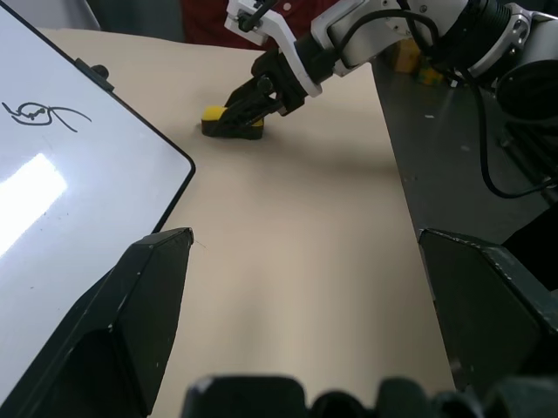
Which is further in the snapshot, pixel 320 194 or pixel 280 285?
pixel 320 194

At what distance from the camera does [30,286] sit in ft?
0.594

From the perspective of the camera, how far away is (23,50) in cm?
24.9

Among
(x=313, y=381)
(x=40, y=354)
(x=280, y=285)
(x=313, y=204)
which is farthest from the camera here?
(x=313, y=204)

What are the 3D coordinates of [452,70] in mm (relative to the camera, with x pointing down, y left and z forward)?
(-120, -149, 292)

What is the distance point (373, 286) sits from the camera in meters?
0.264

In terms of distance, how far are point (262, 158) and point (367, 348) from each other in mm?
215

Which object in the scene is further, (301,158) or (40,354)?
(301,158)

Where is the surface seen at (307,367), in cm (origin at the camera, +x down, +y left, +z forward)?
(9.8, -1.8, 21.5)

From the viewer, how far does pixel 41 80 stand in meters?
0.247

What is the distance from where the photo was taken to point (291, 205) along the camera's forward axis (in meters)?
0.319

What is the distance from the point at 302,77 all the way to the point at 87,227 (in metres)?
0.218

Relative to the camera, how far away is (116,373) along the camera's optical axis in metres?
0.063

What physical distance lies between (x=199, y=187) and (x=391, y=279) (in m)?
0.184

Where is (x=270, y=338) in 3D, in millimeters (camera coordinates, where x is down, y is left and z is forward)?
(84, 5, 226)

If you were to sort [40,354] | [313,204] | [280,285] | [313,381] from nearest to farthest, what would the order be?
[40,354]
[313,381]
[280,285]
[313,204]

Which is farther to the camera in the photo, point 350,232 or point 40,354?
point 350,232

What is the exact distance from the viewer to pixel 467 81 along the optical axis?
28.7 centimetres

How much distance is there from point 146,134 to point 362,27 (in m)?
0.204

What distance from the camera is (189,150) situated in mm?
355

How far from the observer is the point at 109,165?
25.2 centimetres

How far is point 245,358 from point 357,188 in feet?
0.660
